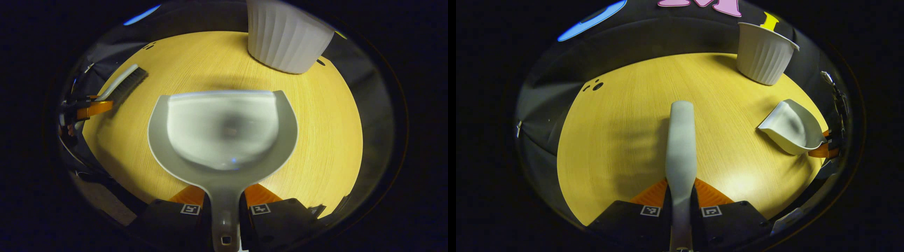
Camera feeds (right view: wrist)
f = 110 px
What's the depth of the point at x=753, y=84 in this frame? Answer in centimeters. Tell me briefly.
The point at x=753, y=84 has a depth from the camera of 25.6cm.
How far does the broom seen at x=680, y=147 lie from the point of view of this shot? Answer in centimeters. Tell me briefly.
The broom seen at x=680, y=147 sits 12.1cm from the camera.
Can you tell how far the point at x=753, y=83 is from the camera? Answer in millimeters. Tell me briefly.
The camera is separated from the point at x=753, y=83 by 258mm.
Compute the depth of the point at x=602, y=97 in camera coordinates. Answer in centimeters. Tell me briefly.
Relative to the camera, the point at x=602, y=97 sits at a depth of 26.5cm.
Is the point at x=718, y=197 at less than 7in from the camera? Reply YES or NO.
YES
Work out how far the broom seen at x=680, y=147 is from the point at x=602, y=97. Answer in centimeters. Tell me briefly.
The distance separating the broom seen at x=680, y=147 and the point at x=602, y=97 is roughly 29.9cm.
